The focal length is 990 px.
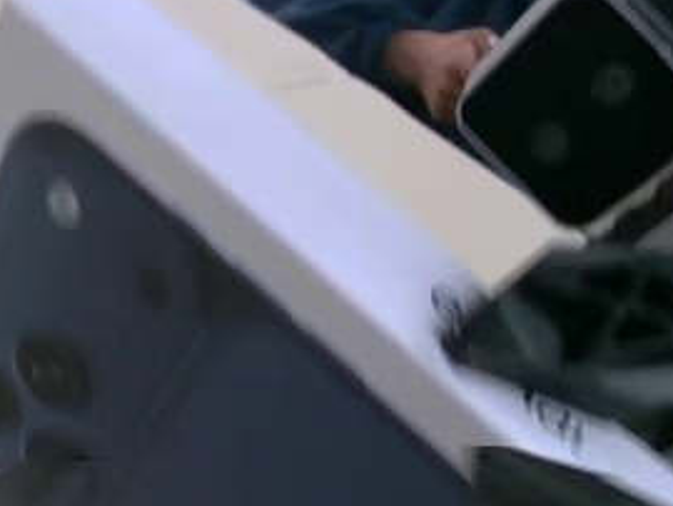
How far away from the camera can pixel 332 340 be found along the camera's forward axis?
0.480 ft

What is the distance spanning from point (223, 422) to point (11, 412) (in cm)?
5.5

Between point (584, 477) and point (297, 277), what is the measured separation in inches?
2.41

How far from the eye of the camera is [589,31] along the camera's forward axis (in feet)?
0.713

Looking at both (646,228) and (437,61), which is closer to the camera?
(646,228)

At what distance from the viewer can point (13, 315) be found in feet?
0.596

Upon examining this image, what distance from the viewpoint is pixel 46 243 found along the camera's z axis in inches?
6.73

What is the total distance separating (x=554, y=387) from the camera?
0.493ft

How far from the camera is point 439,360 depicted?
0.465 feet

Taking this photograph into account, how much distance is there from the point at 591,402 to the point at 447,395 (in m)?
0.030

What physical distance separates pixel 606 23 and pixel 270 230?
0.336ft

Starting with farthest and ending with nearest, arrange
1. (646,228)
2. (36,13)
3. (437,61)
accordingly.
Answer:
(437,61) → (646,228) → (36,13)

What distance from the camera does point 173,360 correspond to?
0.164 metres

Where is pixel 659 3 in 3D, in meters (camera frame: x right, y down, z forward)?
(0.064, -0.049, 0.216)

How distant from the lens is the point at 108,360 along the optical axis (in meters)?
0.172

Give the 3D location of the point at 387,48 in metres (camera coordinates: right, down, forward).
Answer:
(0.046, -0.201, 1.029)

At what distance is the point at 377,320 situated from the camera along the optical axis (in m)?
0.142

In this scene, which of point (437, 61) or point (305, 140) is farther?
point (437, 61)

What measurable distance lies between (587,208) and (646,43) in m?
0.034

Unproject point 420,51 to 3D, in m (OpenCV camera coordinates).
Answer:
(0.076, -0.193, 1.007)

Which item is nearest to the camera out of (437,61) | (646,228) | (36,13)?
(36,13)

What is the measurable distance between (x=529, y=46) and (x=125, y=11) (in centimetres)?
8.9

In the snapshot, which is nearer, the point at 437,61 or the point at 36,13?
the point at 36,13
